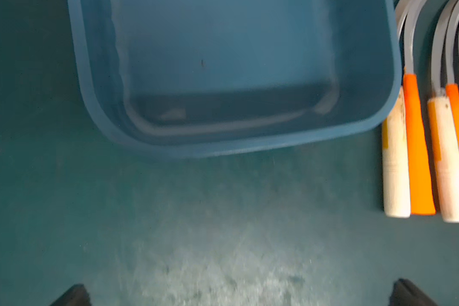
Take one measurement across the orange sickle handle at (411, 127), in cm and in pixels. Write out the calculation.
Real span: about 14.5 cm
Endpoints: (405, 74), (423, 214)
Span in pixels = sqrt((423 - 405)^2 + (214 - 74)^2) = 141 px
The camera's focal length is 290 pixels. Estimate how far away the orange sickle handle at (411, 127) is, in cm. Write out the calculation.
Depth = focal length * real span / span in pixels = 290 * 14.5 / 141 = 29.8 cm
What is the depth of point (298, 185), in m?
0.29
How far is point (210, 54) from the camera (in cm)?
27.1
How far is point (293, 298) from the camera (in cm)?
27.9
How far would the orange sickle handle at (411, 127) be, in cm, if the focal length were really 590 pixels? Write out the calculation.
Depth = focal length * real span / span in pixels = 590 * 14.5 / 141 = 60.7 cm
